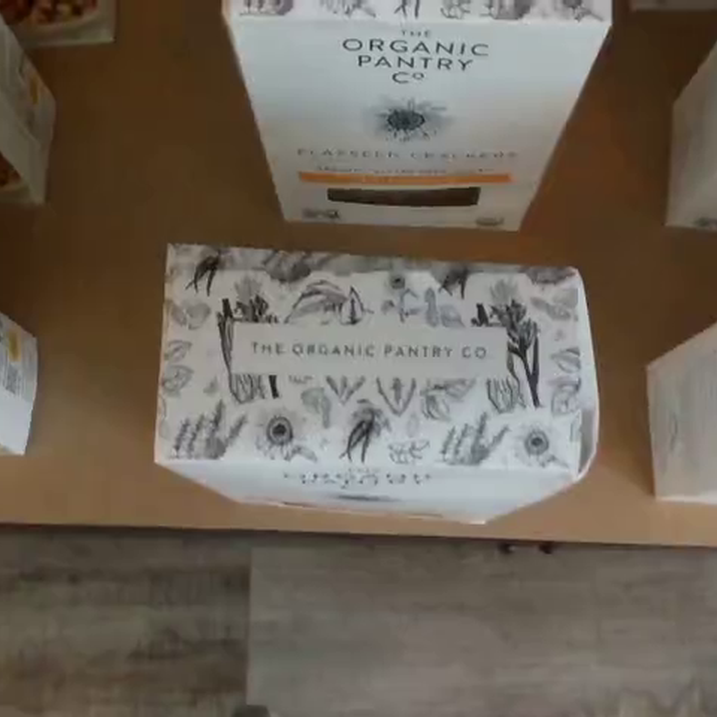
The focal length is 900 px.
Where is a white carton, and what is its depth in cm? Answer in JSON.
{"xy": [417, 112], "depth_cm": 34.1}
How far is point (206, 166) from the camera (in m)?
0.465
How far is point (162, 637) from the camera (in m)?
0.488
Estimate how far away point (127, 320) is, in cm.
44.8
